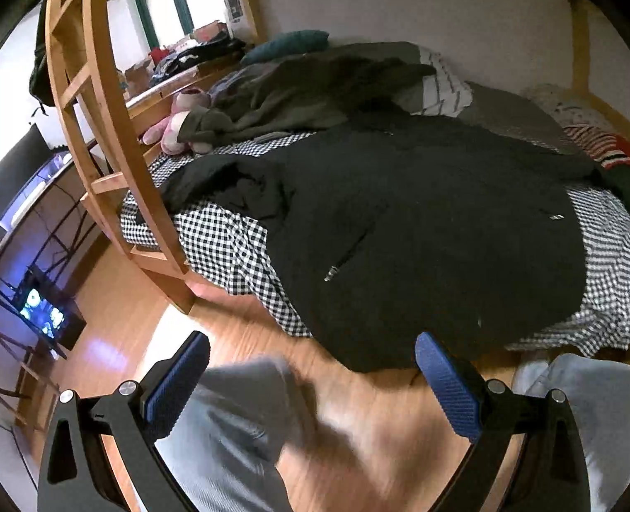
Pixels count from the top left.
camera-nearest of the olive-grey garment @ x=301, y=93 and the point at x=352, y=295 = point at x=352, y=295
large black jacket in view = 1
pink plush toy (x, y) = x=173, y=130
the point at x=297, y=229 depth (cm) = 40.1
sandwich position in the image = not in this picture
